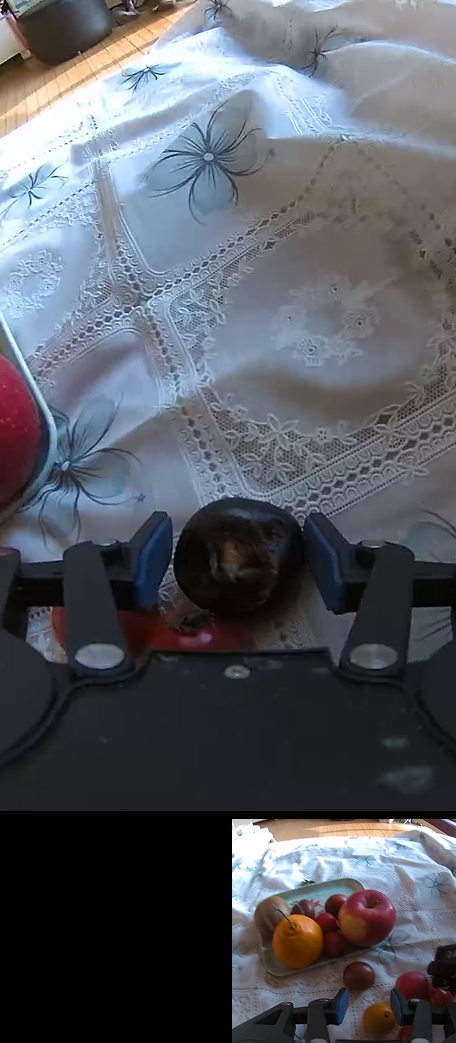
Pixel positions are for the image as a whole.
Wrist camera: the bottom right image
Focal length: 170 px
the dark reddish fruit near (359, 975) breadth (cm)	4
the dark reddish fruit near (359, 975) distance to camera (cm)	20
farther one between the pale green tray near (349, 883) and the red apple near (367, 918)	pale green tray
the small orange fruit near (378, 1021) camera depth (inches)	7
